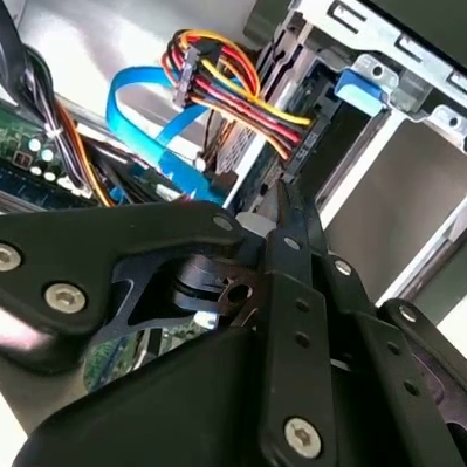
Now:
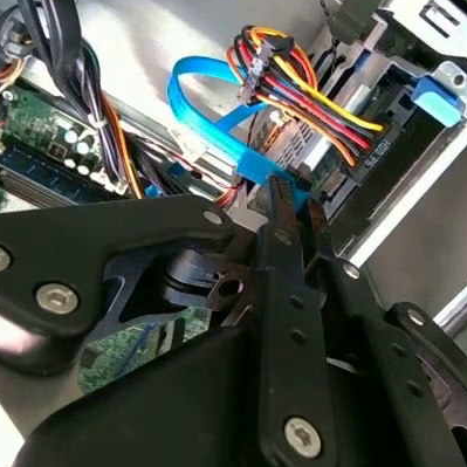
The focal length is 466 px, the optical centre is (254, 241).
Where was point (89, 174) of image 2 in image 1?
[56, 180]
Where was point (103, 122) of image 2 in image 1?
[59, 129]
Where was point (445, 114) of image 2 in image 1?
[367, 104]
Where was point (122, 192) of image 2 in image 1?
[89, 195]
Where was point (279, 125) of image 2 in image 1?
[229, 122]
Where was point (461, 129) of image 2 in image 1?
[388, 116]
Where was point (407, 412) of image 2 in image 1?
on the gripper
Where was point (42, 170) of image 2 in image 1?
[9, 179]
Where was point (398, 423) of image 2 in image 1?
on the gripper
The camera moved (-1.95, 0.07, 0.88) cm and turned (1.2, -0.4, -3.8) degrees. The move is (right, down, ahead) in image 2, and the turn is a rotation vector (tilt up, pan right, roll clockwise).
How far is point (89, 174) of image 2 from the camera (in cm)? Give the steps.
In image 1: (56, 180)
Lens distortion: small
Corrected for the turn = (56, 180) rotated by (-1.2, 0.4, 3.8) degrees = (64, 177)
Parallax in x = 64 - 89 = -25 px
Pixels from centre = 64 - 254 = -190 px
Depth = (focal length * move right - pixels from centre * move ahead) / parallax = (466 * (-1.95) - (-190) * 0.88) / (-25) = (-908.7 - (-167.2)) / (-25) = -741.5 / (-25) = 29.7 cm
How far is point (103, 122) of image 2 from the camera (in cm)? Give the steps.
In image 1: (59, 129)
Lens distortion: small
Corrected for the turn = (59, 129) rotated by (-1.2, 0.4, 3.8) degrees = (71, 127)
Parallax in x = 71 - 103 = -32 px
Pixels from centre = 71 - 254 = -183 px
Depth = (focal length * move right - pixels from centre * move ahead) / parallax = (466 * (-1.95) - (-183) * 0.88) / (-32) = (-908.7 - (-161.04)) / (-32) = -747.66 / (-32) = 23.4 cm
